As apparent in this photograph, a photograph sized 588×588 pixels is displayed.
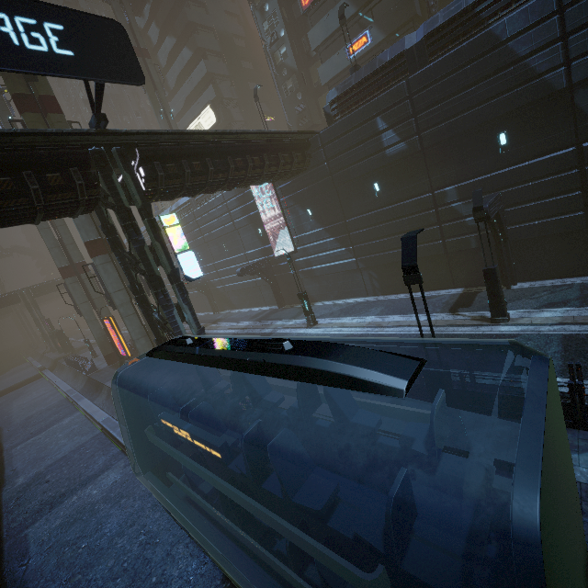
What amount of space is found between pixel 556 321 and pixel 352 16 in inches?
1095

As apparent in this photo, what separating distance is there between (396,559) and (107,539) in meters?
12.0

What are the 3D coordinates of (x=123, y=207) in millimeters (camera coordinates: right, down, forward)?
(-6952, -3541, 11992)

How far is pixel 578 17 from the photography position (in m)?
11.2

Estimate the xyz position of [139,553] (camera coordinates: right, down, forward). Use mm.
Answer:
(-4797, 8042, 9109)

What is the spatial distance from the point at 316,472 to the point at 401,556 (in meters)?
1.21

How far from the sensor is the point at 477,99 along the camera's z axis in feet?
45.7

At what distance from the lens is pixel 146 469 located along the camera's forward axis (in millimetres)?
7324

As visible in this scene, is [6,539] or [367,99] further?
[367,99]

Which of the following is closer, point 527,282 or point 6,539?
point 6,539

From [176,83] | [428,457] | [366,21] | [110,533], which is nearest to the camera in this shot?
[428,457]

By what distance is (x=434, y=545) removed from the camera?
2.99m

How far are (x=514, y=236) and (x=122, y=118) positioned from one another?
7289 centimetres

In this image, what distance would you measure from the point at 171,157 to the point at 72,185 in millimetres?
4190

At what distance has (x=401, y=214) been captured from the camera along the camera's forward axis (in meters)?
18.2

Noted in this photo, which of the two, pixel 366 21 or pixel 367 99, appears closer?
pixel 367 99

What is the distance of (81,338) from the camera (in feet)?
194

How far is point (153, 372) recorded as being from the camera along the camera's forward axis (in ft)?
25.1

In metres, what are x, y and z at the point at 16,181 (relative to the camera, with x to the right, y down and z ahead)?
(-8.97, -3.63, 9.48)

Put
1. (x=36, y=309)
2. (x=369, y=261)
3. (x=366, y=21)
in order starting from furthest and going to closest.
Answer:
(x=36, y=309)
(x=366, y=21)
(x=369, y=261)

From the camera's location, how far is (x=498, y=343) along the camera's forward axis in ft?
37.1

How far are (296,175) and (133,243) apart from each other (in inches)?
505

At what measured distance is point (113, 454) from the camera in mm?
15156
